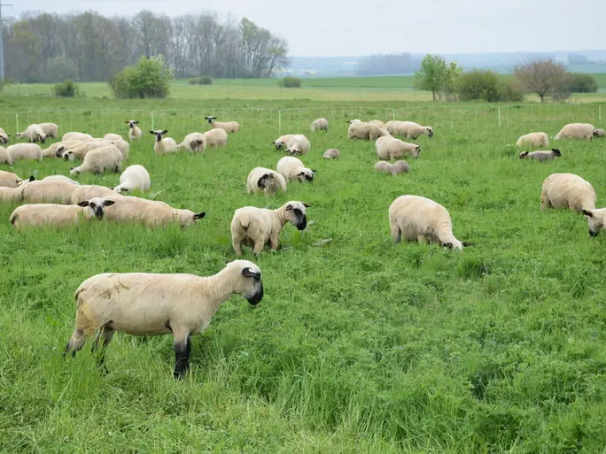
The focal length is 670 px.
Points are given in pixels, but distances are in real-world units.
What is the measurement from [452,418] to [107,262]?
6.42m

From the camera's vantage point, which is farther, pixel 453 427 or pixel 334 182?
pixel 334 182

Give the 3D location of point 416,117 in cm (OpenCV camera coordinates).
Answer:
(645, -623, 3783)

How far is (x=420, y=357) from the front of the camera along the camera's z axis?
721 cm

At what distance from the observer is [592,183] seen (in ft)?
55.9

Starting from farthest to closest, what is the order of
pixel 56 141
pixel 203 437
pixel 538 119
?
1. pixel 538 119
2. pixel 56 141
3. pixel 203 437

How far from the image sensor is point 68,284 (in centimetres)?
952

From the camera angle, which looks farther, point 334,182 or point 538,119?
point 538,119

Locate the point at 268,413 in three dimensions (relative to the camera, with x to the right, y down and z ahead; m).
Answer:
(-0.33, 1.78, 6.35)

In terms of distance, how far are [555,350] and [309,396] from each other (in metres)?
2.84

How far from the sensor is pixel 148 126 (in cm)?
3278

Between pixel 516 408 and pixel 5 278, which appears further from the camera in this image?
pixel 5 278

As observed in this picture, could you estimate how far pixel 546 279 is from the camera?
31.6ft

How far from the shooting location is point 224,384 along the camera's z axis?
6.91 m

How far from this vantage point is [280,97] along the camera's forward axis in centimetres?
7791

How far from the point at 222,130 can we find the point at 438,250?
663 inches

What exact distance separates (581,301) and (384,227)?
4.98m

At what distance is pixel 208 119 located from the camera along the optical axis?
98.5 ft

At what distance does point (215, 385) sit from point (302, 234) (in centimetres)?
609

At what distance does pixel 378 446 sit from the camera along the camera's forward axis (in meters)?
5.77

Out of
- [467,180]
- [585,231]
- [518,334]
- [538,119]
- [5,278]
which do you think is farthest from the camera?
[538,119]

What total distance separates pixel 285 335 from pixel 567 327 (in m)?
3.42

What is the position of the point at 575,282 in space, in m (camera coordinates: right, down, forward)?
(3.91, 0.80, 9.61)
